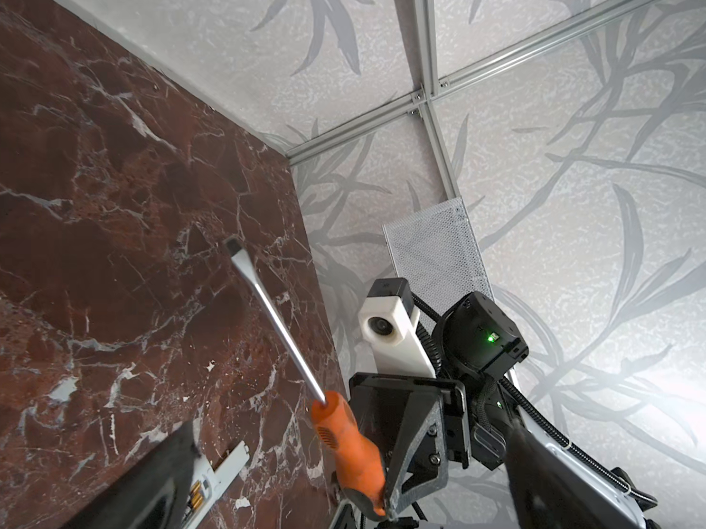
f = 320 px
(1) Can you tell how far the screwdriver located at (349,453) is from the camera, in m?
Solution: 0.18
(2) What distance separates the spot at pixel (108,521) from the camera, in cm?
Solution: 6
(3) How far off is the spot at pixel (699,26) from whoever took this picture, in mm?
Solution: 651
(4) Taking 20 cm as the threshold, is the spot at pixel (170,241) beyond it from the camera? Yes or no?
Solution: yes
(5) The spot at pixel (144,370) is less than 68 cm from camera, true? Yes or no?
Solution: yes
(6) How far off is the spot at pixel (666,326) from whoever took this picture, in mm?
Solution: 663
